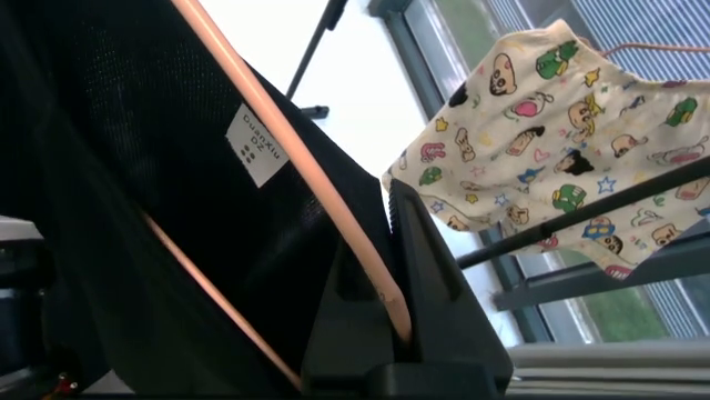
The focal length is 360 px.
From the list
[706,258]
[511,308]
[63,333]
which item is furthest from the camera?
[511,308]

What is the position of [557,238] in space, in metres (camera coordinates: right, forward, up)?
(0.368, 0.639, -0.069)

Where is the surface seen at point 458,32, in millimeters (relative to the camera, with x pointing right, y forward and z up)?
(464, 1557, 727)

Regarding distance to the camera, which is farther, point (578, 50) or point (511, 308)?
point (511, 308)

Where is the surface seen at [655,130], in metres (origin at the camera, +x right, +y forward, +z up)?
(0.383, 0.448, 0.087)

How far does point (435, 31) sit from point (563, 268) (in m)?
1.16

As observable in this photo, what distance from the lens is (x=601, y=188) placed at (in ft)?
1.82

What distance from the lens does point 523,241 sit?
0.61m

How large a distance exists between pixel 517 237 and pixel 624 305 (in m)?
0.82

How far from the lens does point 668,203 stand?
532 mm

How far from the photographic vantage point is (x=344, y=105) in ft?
4.88

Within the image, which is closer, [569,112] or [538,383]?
[569,112]

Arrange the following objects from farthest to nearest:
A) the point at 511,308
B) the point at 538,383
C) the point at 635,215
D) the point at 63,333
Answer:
the point at 511,308 > the point at 538,383 > the point at 63,333 > the point at 635,215

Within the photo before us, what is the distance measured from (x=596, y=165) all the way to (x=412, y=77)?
1.31 meters

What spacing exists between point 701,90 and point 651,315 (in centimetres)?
96.4

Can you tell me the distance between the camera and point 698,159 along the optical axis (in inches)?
16.67

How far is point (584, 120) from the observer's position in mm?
460

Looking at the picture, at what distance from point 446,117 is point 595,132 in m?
0.20

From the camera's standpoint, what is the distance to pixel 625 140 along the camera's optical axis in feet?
1.55

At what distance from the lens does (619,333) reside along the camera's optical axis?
1.16 m

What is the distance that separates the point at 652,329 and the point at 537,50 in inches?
43.64

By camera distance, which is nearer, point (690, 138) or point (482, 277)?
point (690, 138)

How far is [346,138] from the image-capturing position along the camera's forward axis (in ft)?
4.67
